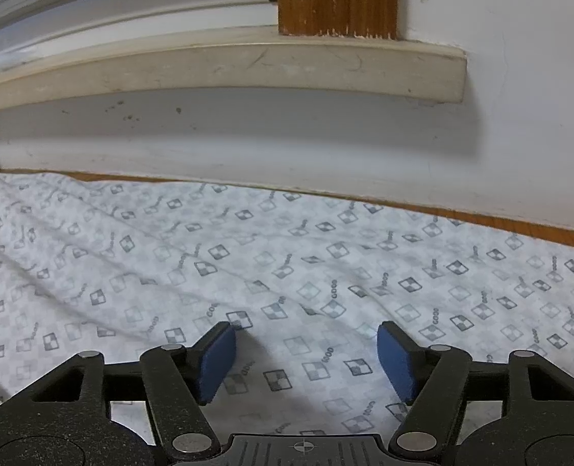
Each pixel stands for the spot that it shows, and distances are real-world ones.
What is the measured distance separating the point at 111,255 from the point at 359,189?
17.5cm

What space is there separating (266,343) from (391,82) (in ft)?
0.49

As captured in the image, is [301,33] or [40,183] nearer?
[301,33]

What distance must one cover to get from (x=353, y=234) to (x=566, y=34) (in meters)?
0.19

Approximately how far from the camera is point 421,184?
0.26 metres

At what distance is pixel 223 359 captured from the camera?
0.418 feet

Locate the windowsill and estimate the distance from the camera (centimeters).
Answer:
(247,63), 21.8 centimeters

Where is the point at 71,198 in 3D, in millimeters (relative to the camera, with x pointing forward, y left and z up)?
(263, 166, 27)

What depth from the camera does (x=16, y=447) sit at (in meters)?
0.04

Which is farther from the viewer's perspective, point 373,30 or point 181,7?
point 181,7

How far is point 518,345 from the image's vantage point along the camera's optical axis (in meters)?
0.14

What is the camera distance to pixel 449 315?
162 mm

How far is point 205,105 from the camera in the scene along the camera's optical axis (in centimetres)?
28.5

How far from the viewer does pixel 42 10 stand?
1.158ft

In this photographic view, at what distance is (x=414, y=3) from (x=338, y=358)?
0.646ft

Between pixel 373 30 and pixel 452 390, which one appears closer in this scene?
pixel 452 390

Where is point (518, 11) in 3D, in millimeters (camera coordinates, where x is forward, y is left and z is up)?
(170, -134, 132)

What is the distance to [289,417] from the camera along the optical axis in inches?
5.06
